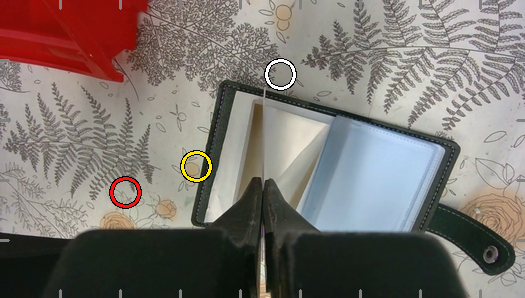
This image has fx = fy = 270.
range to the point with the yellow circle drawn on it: 21.2 centimeters
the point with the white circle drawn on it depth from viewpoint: 18.6 centimeters
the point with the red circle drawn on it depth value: 23.1 centimeters
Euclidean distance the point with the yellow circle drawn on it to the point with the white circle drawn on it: 9.5 centimeters
